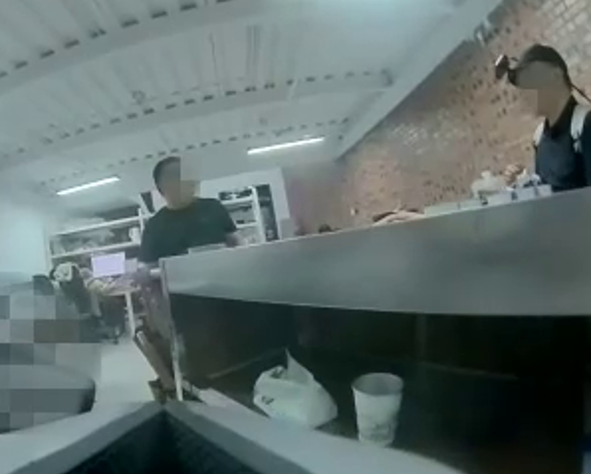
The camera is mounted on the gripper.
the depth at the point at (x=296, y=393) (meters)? approx. 0.48 m
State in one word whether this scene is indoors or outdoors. Indoors
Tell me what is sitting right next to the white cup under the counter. A white plastic bag
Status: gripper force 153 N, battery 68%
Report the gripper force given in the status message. 153 N
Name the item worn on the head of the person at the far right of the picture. A dark cap
